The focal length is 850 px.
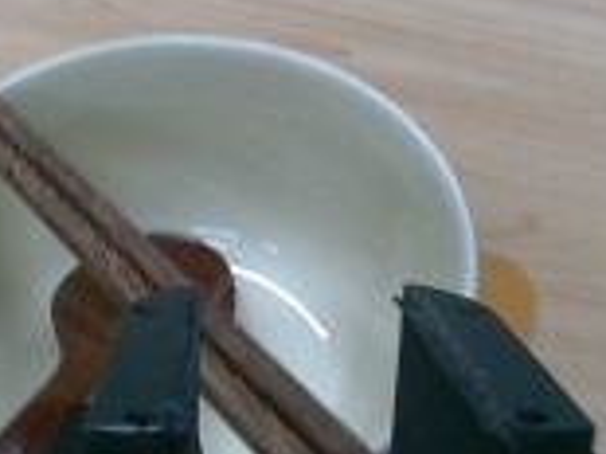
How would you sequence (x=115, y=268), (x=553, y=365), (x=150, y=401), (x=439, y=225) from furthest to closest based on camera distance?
(x=553, y=365), (x=439, y=225), (x=115, y=268), (x=150, y=401)

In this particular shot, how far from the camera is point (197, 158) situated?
0.222 m

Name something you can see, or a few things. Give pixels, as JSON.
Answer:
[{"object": "spoon", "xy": [185, 264]}]

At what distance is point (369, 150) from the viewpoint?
0.659ft

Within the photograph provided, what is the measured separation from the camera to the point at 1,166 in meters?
0.169

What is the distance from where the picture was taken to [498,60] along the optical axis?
315 millimetres

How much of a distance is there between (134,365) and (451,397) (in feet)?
0.103

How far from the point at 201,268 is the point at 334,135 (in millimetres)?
49

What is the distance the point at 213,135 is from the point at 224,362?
0.101m

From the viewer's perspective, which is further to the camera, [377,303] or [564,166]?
[564,166]

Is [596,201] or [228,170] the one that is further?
[596,201]

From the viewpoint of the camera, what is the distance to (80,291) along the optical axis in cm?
19.5

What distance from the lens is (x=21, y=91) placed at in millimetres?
195

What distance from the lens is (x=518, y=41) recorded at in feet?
1.059

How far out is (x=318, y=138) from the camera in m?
0.210

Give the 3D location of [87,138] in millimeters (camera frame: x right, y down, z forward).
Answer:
(-54, -22, 210)

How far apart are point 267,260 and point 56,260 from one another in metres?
0.055

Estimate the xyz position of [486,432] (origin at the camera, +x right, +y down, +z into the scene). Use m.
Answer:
(0.016, 0.018, 0.075)
